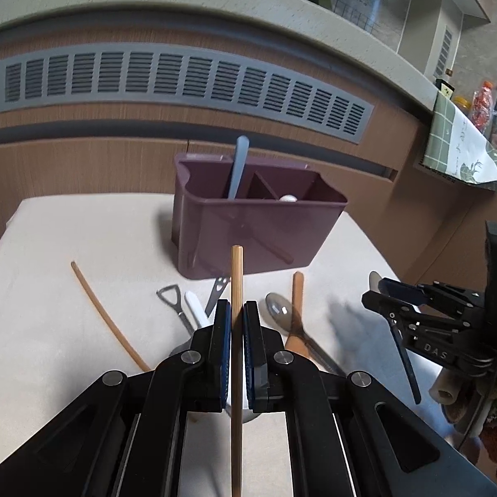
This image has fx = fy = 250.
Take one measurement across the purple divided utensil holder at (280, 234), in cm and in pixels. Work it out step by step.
Physical span ≈ 13.6 cm
Edge pixels: (257, 272), (261, 158)
Span in the image = √((261 − 257)² + (272 − 158)²) = 114 px
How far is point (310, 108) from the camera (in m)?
0.33
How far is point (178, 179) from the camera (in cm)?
21.8
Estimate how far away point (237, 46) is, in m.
0.25
